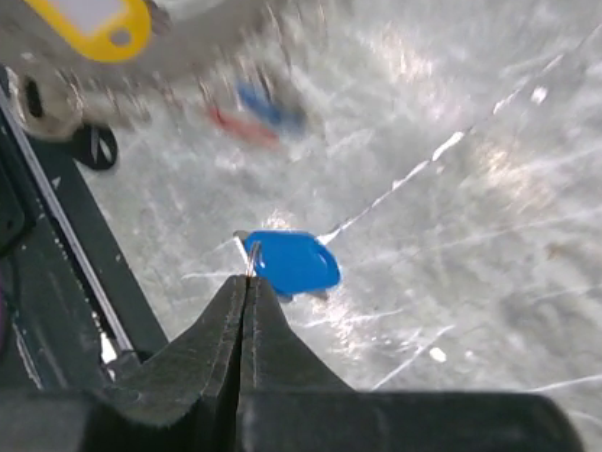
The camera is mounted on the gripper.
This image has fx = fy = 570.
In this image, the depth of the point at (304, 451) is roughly 3.2 cm.
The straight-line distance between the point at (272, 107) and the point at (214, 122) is 4.2 cm.
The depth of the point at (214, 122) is 36.7 cm.
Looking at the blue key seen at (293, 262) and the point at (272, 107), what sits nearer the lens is the blue key seen at (293, 262).
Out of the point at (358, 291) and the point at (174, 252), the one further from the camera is the point at (174, 252).
